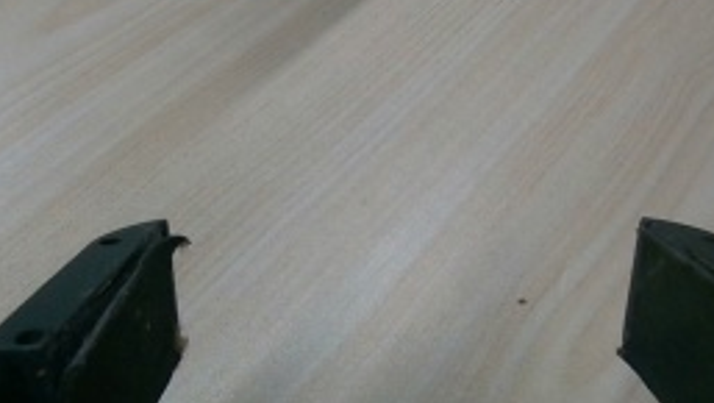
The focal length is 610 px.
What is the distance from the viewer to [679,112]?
17.3 cm

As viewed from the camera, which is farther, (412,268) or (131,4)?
(131,4)

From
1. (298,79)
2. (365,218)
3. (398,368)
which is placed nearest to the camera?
(398,368)

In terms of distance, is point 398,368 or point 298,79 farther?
point 298,79

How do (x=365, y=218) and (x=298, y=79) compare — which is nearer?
(x=365, y=218)

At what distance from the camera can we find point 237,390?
0.423 feet

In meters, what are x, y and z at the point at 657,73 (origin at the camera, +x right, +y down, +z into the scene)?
(0.090, -0.038, 0.181)

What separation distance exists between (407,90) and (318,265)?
62 millimetres

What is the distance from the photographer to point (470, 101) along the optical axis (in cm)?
17.4

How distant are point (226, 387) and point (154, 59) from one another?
102 millimetres

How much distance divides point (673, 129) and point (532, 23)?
2.13 inches

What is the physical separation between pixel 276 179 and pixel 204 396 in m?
0.057

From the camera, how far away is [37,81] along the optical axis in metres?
0.175

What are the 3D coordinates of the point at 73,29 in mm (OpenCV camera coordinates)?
(-88, -53, 187)

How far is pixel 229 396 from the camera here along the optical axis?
128 mm

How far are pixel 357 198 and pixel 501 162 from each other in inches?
1.60

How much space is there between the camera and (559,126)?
0.557 ft

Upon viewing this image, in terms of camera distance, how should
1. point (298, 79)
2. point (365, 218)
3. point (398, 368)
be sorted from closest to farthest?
point (398, 368), point (365, 218), point (298, 79)

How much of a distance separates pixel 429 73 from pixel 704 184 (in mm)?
81

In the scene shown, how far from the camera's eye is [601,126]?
17.0 centimetres

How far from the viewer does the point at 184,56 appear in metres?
0.182

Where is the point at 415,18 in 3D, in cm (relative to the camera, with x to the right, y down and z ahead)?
(1.9, -5.8, 19.2)

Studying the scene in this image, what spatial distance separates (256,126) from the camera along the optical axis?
0.168 meters
